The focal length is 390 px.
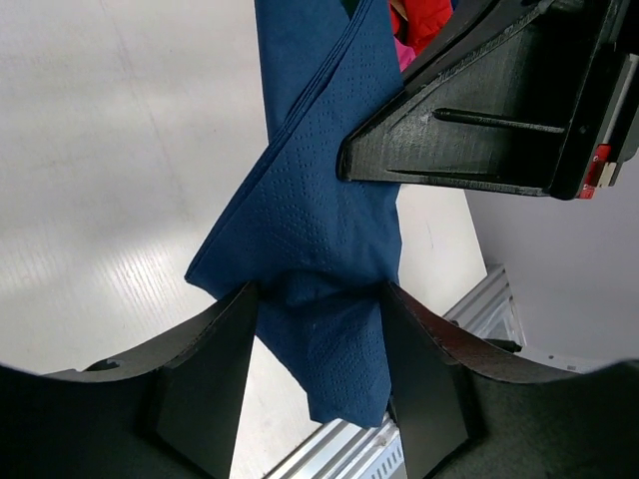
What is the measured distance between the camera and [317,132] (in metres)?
0.12

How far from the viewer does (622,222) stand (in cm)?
60.5

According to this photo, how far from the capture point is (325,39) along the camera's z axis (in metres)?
0.12

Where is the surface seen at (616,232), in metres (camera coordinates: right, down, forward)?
(0.468, -0.022, 0.615)

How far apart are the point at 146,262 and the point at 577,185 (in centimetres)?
33.7

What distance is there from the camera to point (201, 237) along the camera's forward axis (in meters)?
0.40

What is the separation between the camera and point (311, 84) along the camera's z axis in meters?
0.12

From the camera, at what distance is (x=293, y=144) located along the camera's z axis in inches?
4.76

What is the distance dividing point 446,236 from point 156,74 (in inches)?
19.91

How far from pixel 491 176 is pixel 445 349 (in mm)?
92

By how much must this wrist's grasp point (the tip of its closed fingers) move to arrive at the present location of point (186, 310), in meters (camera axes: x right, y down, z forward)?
(-0.130, 0.046, 0.229)

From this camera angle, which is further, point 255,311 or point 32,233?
point 32,233

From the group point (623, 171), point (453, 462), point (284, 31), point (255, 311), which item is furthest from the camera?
point (623, 171)

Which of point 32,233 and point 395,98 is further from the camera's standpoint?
point 32,233

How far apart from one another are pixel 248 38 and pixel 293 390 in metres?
0.41

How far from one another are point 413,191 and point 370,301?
50.8cm

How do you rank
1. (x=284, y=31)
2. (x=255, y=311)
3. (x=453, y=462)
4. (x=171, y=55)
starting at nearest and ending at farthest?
(x=453, y=462)
(x=284, y=31)
(x=255, y=311)
(x=171, y=55)

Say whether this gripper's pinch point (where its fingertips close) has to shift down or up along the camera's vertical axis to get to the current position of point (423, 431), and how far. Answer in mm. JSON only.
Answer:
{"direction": "down", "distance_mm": 25}

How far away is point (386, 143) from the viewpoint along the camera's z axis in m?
0.13

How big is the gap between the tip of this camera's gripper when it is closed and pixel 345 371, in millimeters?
34

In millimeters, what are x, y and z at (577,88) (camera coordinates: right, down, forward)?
(89, -55, 135)

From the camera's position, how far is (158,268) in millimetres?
365

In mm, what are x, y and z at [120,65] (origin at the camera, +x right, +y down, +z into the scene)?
(-187, -167, 360)

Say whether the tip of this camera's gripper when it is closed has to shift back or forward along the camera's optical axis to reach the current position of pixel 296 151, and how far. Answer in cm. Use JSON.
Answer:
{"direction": "back", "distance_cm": 2.8}

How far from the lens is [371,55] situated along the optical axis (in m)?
0.12

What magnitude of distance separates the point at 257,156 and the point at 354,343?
33.8 centimetres

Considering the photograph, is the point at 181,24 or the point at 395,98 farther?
the point at 181,24
